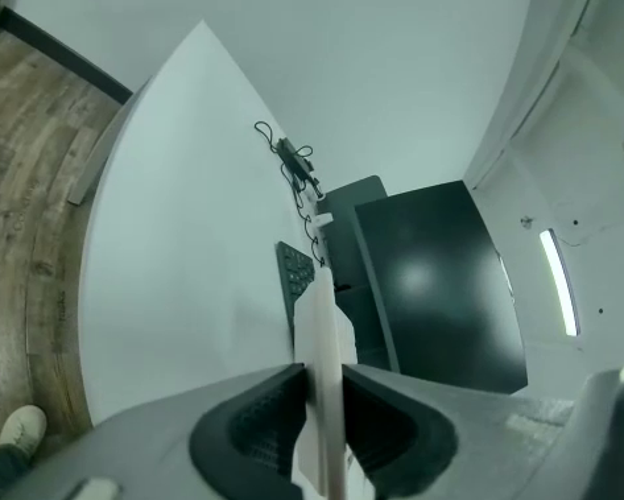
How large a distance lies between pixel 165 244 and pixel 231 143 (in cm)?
20.8

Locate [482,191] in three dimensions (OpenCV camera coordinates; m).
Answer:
(2.636, -0.950, 2.501)

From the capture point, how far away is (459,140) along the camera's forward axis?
1.484m

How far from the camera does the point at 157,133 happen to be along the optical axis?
13.7 cm

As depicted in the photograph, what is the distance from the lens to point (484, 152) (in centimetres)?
177.0

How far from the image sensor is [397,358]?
343 millimetres

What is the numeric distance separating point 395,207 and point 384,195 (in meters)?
0.158

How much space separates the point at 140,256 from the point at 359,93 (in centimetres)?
133.8

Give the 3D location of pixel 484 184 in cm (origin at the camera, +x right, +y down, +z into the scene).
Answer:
(260.5, -104.7, 240.0)

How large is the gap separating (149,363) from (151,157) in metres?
0.149

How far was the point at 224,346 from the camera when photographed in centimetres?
14.4

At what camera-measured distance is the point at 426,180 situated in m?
1.988

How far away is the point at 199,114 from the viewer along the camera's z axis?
0.204m

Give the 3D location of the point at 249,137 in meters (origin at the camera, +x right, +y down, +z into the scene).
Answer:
(-0.114, -0.210, 0.339)

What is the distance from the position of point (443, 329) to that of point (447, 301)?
58 millimetres

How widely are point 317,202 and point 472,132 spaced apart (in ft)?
6.139

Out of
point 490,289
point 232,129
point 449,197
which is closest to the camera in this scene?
point 232,129

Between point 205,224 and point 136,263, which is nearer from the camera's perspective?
point 136,263

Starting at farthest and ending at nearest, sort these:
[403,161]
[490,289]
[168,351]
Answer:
[403,161], [490,289], [168,351]

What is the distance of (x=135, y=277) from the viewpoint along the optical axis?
0.095 m

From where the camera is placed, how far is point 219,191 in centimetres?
20.7

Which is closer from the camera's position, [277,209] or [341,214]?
[277,209]

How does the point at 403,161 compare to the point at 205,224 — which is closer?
the point at 205,224
